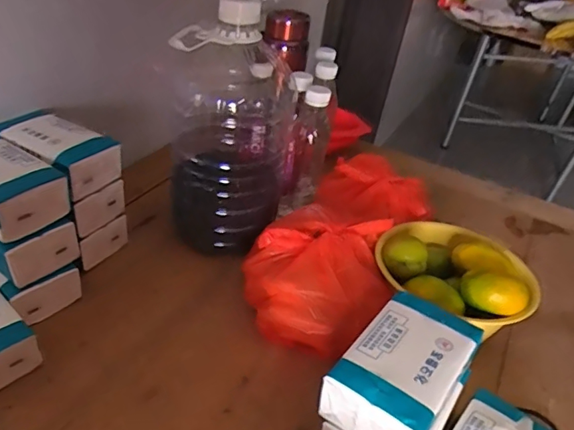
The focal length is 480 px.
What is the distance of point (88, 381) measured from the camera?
494 millimetres

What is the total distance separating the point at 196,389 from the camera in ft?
1.684

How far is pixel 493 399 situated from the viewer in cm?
50.1

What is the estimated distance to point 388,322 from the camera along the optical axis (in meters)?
0.479

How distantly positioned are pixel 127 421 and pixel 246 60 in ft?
1.654

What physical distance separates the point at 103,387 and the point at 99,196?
9.81 inches

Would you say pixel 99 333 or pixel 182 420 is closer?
pixel 182 420

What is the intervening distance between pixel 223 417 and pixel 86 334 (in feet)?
0.666

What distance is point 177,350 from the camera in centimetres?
55.5

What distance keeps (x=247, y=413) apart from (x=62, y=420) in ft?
0.638

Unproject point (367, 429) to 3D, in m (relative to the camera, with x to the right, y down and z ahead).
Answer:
(0.068, 0.187, 0.413)

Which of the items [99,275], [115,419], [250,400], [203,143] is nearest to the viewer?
[115,419]

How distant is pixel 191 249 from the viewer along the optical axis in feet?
2.265

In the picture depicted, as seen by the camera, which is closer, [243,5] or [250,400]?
[250,400]

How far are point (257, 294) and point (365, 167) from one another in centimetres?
34.8

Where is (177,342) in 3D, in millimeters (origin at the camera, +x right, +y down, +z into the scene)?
(-136, 158, 564)

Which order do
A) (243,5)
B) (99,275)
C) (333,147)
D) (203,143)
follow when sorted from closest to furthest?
(243,5), (99,275), (203,143), (333,147)

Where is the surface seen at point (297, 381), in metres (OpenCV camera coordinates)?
(0.011, 0.190, 0.535)

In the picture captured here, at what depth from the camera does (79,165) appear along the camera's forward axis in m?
0.549

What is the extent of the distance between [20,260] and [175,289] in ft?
0.669

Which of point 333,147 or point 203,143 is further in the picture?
point 333,147

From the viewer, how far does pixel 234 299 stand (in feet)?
2.076

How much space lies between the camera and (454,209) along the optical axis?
0.890 metres
